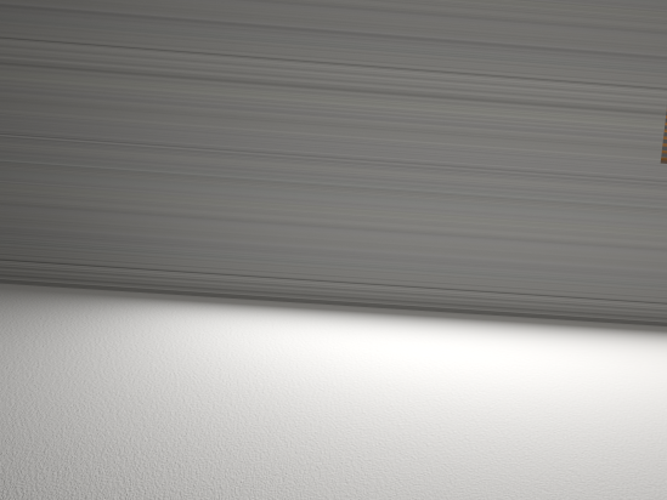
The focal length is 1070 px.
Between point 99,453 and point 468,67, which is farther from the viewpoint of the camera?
point 468,67

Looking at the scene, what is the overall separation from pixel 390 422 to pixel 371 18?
1.69m

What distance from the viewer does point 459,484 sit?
2777mm

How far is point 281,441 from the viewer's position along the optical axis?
9.66 feet

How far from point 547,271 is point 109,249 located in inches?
68.9

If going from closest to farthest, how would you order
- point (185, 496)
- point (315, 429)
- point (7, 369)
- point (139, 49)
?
point (185, 496) < point (315, 429) < point (7, 369) < point (139, 49)

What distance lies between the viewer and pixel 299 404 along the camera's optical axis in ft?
10.6

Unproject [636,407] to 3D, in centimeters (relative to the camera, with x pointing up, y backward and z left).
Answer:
(-49, -347, -95)

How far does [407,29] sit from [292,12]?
1.49 ft

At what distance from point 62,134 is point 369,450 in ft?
6.28

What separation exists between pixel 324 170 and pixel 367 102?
316 mm

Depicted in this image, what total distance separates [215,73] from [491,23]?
109cm

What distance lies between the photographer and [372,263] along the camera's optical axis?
170 inches

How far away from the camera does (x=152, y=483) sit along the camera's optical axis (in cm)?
262

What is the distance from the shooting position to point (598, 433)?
10.5ft

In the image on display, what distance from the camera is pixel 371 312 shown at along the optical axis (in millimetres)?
4284

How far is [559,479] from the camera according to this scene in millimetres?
2864

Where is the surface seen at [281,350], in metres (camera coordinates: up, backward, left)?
(-0.34, -3.71, 0.18)

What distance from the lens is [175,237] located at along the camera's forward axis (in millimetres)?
4239

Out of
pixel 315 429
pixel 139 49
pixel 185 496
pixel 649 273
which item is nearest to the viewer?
pixel 185 496

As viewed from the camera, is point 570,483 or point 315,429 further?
point 315,429

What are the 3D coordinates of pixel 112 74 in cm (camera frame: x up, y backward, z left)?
(68, -408, 85)

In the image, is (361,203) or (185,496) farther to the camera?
(361,203)
